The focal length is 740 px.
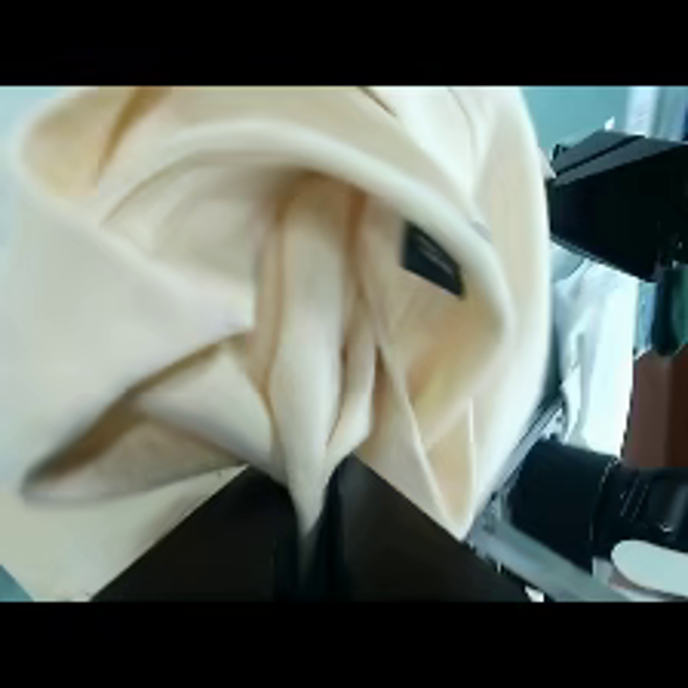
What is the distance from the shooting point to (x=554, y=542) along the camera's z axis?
2.145 ft

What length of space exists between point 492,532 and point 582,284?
0.25 meters

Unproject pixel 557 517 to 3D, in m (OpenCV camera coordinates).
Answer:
(0.211, 0.144, 0.658)

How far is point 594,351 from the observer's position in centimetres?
72.0

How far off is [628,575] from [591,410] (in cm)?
20.9

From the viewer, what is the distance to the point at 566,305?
0.69m

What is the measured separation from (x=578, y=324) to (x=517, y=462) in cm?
14.7

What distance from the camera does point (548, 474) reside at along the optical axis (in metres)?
0.68

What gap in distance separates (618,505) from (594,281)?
216 millimetres

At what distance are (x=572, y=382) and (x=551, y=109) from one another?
26.2 cm

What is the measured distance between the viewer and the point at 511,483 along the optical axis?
0.67 m

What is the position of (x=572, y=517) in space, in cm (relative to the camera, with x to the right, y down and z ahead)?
(22.2, 14.3, 65.0)

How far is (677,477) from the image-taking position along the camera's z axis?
2.088ft

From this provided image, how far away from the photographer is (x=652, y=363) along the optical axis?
3.308 ft

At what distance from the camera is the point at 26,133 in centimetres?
23.1

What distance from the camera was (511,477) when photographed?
26.25 inches

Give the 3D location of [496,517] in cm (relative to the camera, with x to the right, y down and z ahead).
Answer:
(15.4, 14.2, 64.6)

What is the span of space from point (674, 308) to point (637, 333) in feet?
0.21
